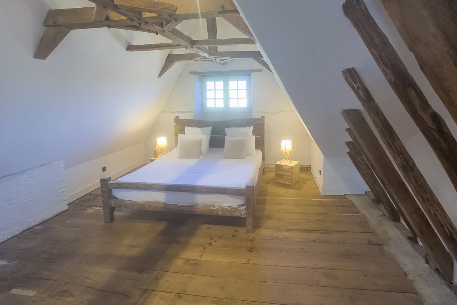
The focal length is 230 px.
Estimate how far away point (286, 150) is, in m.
4.02
